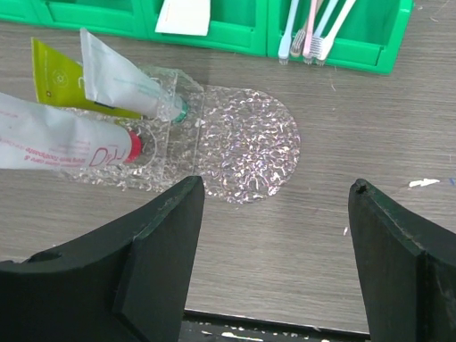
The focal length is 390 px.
How distant is the green cap at (183,112) from the gripper fingertips? Reply in plain English.
Answer:
Estimated at 26.0 cm.
Is the yellow-green sachet at (54,77) sitting left or right of the fingertips? Reply in plain English.
Answer:
Easy: left.
Do you need to move left to be aligned with the white toothpaste tube at (42,140)? Answer yes or no.
Answer:
Yes
Tell me the distance from the viewpoint to the white toothpaste tube at (42,140). Reply in plain English.
Answer:
It's about 20.8 cm away.
The yellow-green sachet at (54,77) — how far ahead of the fingertips along the approach axis? Reply in plain English.
Answer:
About 13.3 cm, forward only.
